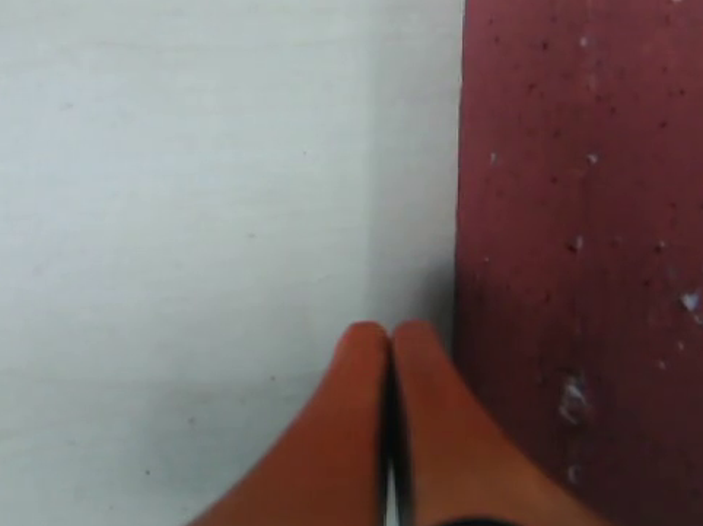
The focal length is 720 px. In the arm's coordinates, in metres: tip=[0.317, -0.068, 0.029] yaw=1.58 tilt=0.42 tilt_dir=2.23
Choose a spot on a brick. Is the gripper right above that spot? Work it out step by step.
Brick: at (662, 235)
Going straight down, the gripper lands at: (331, 319)
Gap right in the image ≈ 0.033 m
Gap up in the image ≈ 0.027 m
Image right, in the arm's axes = (cos(yaw), sin(yaw)) = (cos(1.58), sin(1.58)) = (-0.009, 1.000)
Image up, in the arm's axes = (-sin(yaw), cos(yaw)) = (-1.000, -0.009)
Move = gap right × image right + gap up × image up = 0.033 × (-0.009, 1.000) + 0.027 × (-1.000, -0.009) = (-0.027, 0.033) m
Goal = tip + move = (0.317, -0.068) + (-0.027, 0.033) = (0.290, -0.035) m
Length of the move = √((-0.027)² + 0.033²) = 0.043 m
Lined up (within 0.02 m)? 0.043 ≥ 0.02, so no
